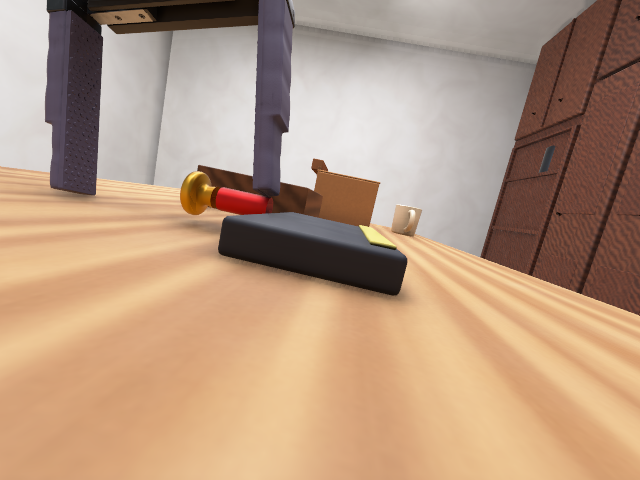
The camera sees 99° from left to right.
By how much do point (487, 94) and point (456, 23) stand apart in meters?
0.81

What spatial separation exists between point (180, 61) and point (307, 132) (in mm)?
1749

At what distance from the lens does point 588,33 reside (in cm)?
195.1

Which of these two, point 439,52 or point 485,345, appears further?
point 439,52

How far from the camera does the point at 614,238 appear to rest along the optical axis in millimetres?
1436

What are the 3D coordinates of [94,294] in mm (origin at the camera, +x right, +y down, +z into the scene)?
(-52, 13, 62)

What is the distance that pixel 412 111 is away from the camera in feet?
9.99

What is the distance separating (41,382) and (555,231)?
2.44 meters

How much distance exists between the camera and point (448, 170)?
3.08 meters

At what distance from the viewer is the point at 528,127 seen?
7.925 feet

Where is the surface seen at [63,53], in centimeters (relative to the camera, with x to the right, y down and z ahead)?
(-17.0, -12.4, 18.0)

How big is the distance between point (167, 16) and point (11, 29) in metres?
2.94

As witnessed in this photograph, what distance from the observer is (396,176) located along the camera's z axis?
3140 millimetres

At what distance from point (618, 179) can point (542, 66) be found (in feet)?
5.06

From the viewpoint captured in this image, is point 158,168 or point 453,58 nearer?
point 453,58

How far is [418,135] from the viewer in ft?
10.06

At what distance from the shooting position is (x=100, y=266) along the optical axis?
0.08m

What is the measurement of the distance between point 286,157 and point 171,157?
1457mm

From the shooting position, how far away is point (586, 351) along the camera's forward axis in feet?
0.32

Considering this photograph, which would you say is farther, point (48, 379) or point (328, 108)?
point (328, 108)

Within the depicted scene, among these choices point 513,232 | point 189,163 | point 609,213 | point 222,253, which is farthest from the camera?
point 189,163

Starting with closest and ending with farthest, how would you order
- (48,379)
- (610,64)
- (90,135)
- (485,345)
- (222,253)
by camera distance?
(48,379) → (485,345) → (222,253) → (90,135) → (610,64)

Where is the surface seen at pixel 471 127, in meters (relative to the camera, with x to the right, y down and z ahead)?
(1.675, -1.244, 3.002)
